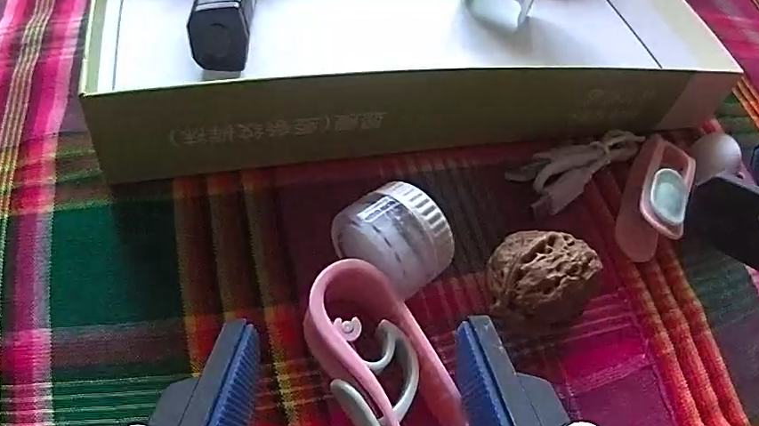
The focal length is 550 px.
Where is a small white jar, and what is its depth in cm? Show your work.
Pixel: (396, 224)
Opposite edges: (362, 197), (428, 283)
Span in pixels = √((428 - 362)² + (283 - 197)²) = 108 px
Physical span ≈ 2.6 cm
Depth = focal length × physical span / span in pixels = 550 × 2.6 / 108 = 13.2 cm
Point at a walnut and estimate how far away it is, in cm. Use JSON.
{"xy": [543, 273], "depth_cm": 12.5}
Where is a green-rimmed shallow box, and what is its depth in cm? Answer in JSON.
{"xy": [409, 117], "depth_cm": 15.5}
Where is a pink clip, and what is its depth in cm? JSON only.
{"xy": [378, 371], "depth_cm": 11.9}
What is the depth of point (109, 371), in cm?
12.0
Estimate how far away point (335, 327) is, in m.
0.118
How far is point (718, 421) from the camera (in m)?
0.132
